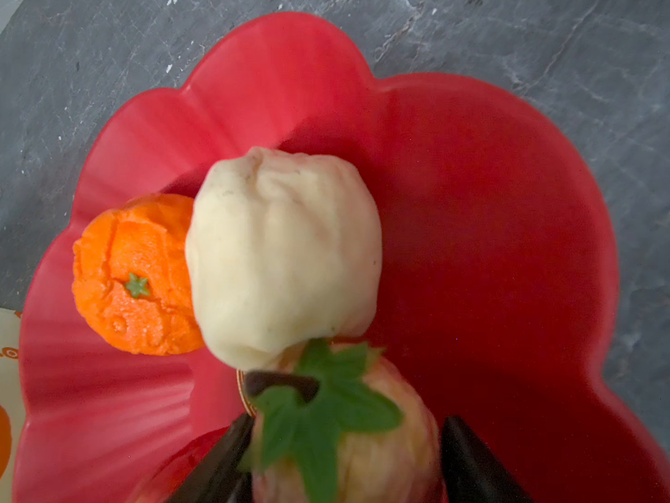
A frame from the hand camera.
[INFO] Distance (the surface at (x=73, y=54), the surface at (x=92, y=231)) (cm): 29
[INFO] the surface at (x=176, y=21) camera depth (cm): 24
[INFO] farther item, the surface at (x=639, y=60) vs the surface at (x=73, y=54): surface at (x=73, y=54)
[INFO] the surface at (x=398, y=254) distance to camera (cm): 13
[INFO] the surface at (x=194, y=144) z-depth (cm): 15
